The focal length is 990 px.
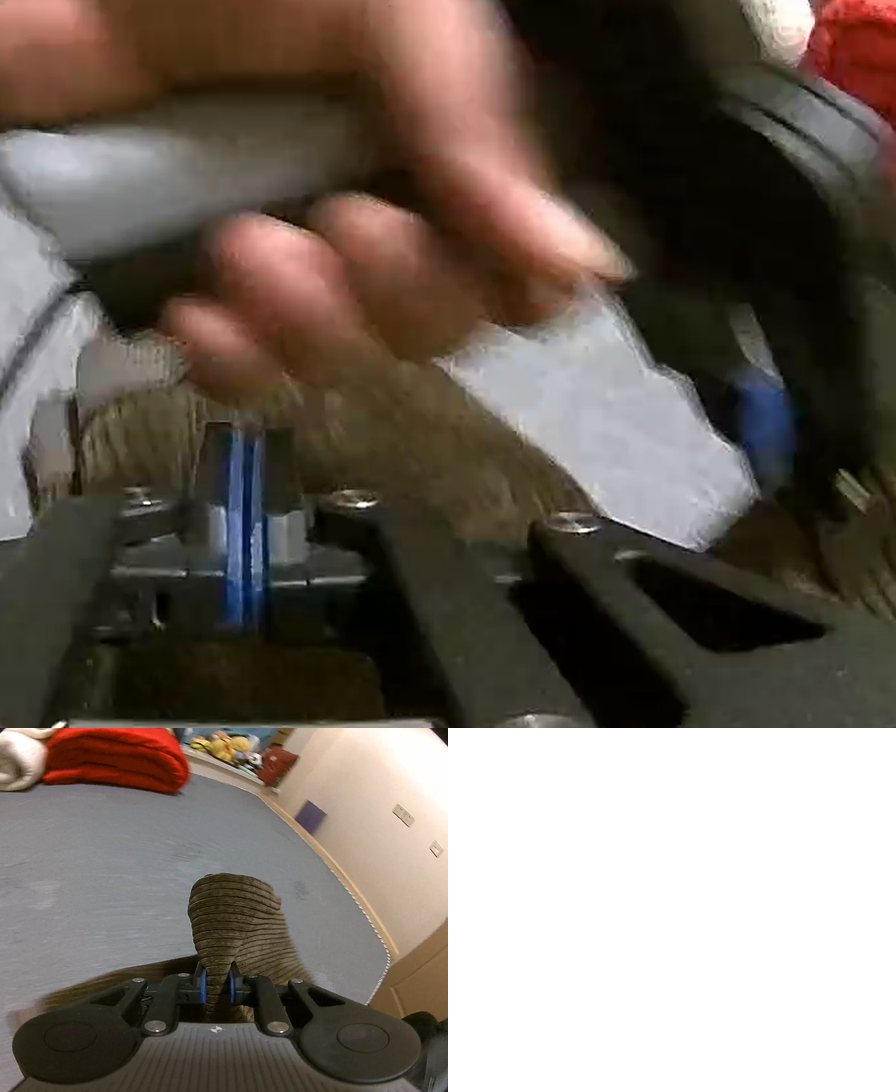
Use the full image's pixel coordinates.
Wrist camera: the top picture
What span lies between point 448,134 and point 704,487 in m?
0.40

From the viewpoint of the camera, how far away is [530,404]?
1.723 ft

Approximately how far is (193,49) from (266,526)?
93mm

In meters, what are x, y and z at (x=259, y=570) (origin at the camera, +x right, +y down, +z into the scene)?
(-0.019, 0.021, 0.099)

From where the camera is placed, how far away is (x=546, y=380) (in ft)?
1.80

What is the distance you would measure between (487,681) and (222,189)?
0.377 ft

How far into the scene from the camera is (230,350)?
171mm

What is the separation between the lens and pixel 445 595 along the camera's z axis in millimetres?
82

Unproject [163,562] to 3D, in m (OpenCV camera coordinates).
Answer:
(-0.028, 0.020, 0.096)

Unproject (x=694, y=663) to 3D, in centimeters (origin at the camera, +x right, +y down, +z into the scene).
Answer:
(1.9, 2.3, 7.2)

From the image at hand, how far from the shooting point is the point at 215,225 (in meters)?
0.16

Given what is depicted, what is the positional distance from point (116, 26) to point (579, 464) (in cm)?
37.8

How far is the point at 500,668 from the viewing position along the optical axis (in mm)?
71

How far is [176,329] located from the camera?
0.560 feet

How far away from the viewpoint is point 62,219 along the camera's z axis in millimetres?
158

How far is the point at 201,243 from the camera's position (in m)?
0.17
